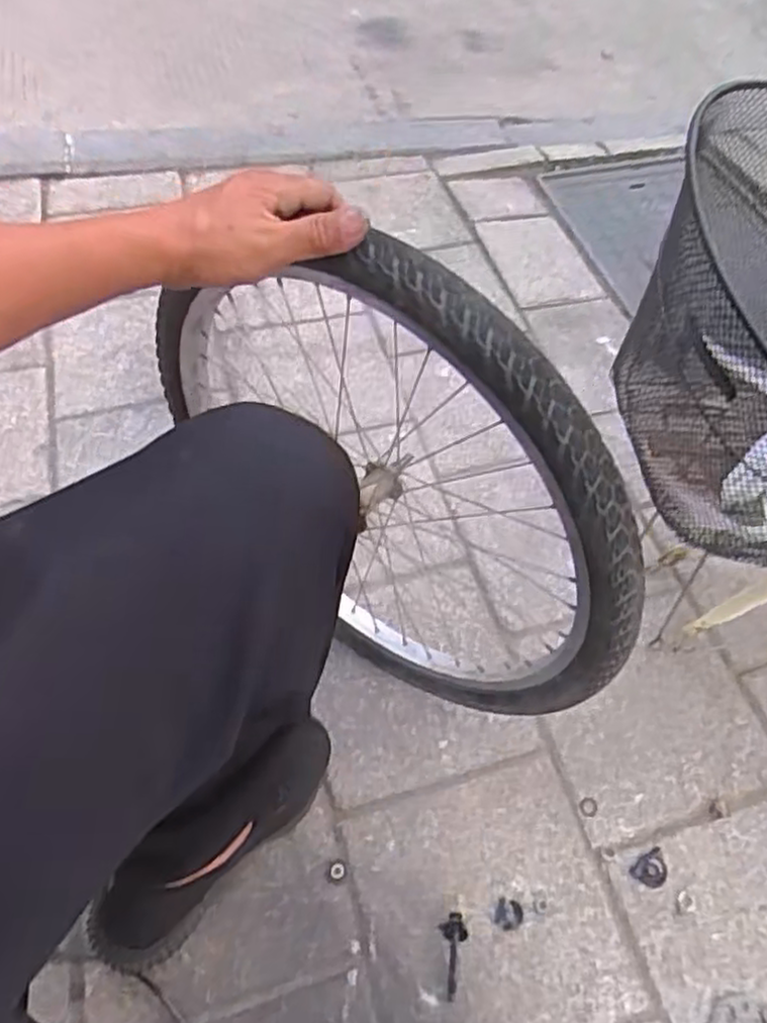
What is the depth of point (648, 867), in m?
0.76
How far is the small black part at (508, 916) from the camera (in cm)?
73.3
